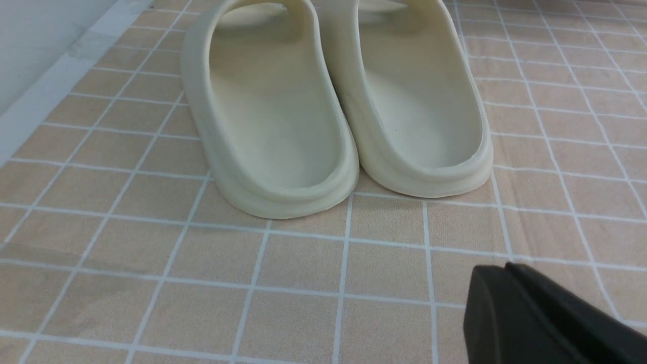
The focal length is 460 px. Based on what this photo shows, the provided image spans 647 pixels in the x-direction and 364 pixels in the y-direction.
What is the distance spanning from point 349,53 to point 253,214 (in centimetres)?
14.2

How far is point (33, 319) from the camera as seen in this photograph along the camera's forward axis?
8.92 inches

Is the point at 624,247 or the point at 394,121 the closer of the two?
the point at 624,247

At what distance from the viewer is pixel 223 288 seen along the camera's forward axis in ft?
0.798

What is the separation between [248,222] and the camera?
0.276m

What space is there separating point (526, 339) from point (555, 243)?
8.34 inches

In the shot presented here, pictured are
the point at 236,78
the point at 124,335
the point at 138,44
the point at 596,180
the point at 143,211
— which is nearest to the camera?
the point at 124,335

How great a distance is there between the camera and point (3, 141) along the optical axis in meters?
0.322

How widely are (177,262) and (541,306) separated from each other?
20.4 centimetres

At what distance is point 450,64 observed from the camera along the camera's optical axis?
34.3cm

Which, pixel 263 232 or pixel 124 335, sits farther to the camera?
pixel 263 232

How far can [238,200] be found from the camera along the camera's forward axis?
0.892ft

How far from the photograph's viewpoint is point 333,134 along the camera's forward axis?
0.294 meters

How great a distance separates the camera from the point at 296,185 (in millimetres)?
273

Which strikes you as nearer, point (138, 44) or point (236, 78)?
point (236, 78)

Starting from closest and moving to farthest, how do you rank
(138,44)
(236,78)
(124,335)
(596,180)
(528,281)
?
1. (528,281)
2. (124,335)
3. (596,180)
4. (236,78)
5. (138,44)

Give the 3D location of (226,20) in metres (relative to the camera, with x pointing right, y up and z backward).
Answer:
(-0.087, 0.146, -0.401)

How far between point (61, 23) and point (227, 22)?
7.69 inches

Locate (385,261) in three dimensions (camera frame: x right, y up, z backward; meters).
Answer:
(0.034, -0.042, -0.259)

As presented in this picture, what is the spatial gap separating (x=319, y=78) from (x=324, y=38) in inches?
2.51

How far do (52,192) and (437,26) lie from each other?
0.293 m

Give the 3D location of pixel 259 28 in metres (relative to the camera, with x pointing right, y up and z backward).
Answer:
(-0.057, 0.137, -0.394)

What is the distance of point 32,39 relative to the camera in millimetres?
436
